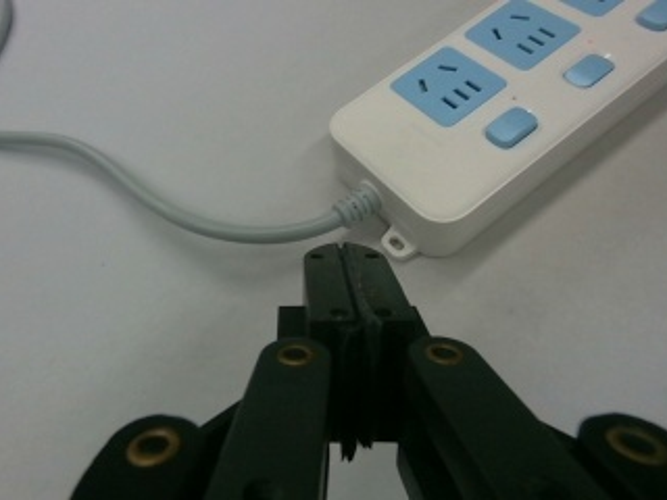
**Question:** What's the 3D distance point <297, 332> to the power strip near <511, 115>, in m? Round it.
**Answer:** 0.13 meters

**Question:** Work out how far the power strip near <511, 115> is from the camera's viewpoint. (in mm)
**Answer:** 174 millimeters

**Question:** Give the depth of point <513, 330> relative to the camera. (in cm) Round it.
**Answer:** 17 centimeters

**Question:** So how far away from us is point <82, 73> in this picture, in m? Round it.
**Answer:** 0.27 meters

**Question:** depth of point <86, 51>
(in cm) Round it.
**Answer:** 28 centimeters

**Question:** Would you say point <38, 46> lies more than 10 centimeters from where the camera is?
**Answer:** yes

